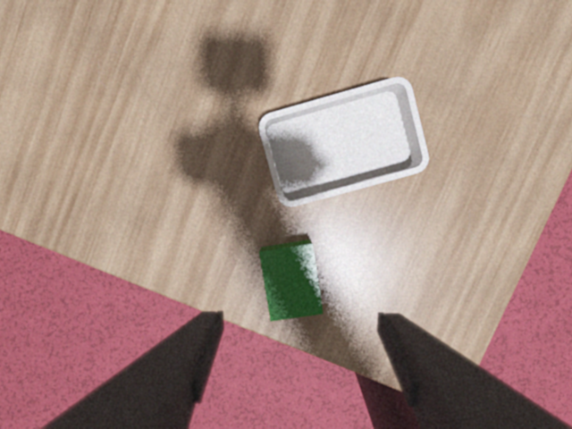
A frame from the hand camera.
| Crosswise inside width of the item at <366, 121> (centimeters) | 6 |
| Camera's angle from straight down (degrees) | 5 |
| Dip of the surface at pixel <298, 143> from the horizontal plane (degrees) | 0 |
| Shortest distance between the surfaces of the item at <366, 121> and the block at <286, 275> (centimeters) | 3 |
